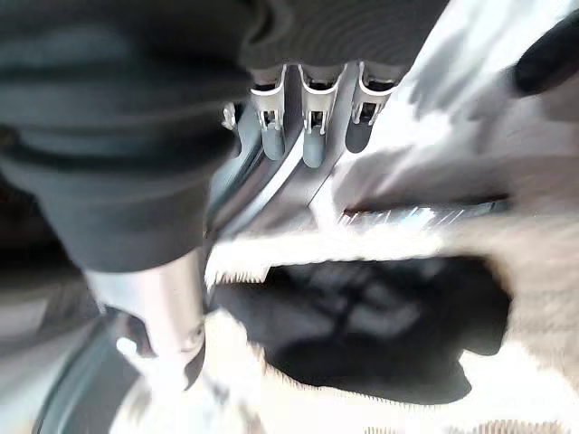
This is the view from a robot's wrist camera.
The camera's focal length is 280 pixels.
Q: Camera distance of the surface at (184, 224)?
A: 0.072 metres.
Q: How far does the surface at (192, 30) lie from the point of view of this shot?
A: 0.048 metres.
Q: Find the distance between the surface at (145, 178) and the camera.
A: 0.058 metres.
Q: Estimate, in the real 3D scene, the distance from the surface at (192, 30) to the surface at (145, 178).
A: 0.028 metres.
